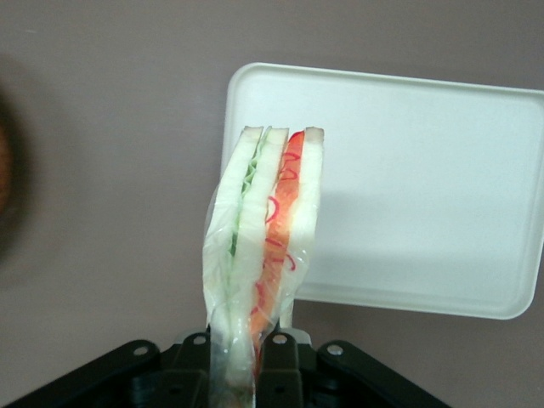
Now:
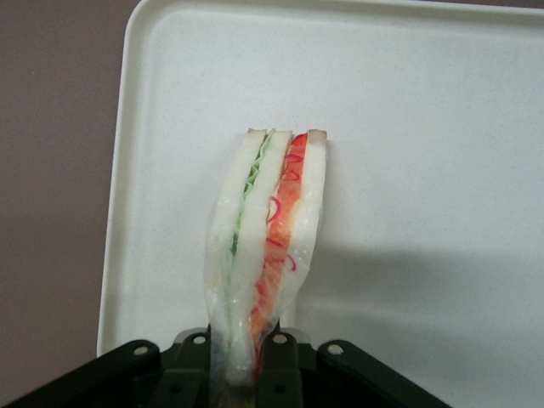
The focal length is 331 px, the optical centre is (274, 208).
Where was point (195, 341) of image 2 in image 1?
on the gripper
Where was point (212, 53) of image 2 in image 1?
[277, 98]
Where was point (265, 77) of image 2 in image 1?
[306, 112]
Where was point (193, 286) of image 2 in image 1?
hidden
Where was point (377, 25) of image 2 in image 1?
[364, 85]
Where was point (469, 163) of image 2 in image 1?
[412, 157]
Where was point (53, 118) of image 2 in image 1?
[182, 134]
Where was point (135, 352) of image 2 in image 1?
on the gripper
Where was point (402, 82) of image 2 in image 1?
[377, 115]
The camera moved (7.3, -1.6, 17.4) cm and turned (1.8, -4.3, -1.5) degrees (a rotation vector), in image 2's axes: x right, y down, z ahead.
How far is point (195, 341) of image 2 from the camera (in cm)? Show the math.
Match in image 1: it moves with the camera, so can't triangulate
Depth by eye ≈ 11.6 cm
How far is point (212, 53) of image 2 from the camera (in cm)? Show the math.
Match in image 1: (277, 98)
Lens distortion: small
With the camera's turn undone = (277, 98) rotated by (-1.8, 4.3, 1.5) degrees = (304, 109)
Parallax in x = 304 − 212 = 92 px
Pixels from centre = 304 − 274 = 30 px
Depth = (focal length × move right − pixels from centre × move ahead) / parallax = (331 × 7.3 − 30 × 17.4) / 92 = (2416.3 − 522) / 92 = 1894.3 / 92 = 20.6 cm
